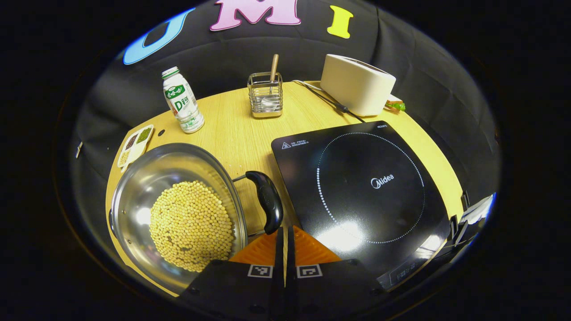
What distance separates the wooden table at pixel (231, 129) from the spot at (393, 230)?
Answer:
Straight line: 378 mm.
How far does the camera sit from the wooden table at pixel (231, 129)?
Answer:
About 311 mm.
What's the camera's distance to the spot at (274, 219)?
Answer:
Close to 120 mm.
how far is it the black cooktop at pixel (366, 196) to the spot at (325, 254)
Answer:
It comes to 113 mm.
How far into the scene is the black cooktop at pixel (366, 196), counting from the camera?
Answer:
Somewhere near 160 mm.
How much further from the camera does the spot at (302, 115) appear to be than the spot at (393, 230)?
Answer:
Looks like 217 mm.
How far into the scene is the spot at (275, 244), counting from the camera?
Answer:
About 99 mm from the camera.
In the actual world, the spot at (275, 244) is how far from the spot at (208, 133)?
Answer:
312 mm
